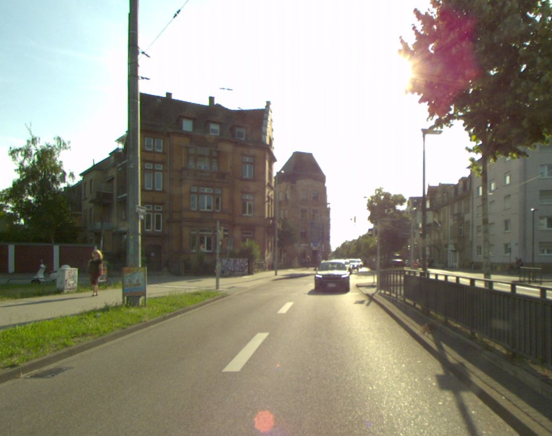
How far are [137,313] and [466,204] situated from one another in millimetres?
59996

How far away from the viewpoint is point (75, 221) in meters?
59.3

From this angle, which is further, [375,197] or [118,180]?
[375,197]

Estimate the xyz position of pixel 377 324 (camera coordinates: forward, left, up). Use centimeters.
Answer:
(940, -255, -264)

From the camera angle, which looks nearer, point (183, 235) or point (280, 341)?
point (280, 341)

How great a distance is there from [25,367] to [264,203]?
115 feet

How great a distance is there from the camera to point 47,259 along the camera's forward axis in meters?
33.4

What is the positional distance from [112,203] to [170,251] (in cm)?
1971

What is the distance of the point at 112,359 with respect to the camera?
7.26 meters

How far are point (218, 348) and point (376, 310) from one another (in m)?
5.82

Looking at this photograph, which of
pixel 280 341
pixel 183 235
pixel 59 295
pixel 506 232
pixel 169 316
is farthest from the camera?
pixel 506 232

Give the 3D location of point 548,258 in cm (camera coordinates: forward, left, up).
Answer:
(4078, -3040, -441)

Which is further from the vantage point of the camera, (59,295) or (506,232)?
(506,232)

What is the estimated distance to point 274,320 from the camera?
10.9 m

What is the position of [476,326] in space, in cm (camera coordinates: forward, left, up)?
(567, -310, -165)

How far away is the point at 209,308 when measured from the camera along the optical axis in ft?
46.8

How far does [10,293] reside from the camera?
17.5 meters

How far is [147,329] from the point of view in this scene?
387 inches

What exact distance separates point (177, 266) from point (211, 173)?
10.0 metres

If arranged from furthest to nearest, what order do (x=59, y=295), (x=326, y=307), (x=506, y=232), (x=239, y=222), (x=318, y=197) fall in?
(x=318, y=197) > (x=506, y=232) > (x=239, y=222) > (x=59, y=295) > (x=326, y=307)

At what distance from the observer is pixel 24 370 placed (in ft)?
20.5

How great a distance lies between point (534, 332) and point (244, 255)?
30194 millimetres

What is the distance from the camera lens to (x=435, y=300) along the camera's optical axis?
7953mm
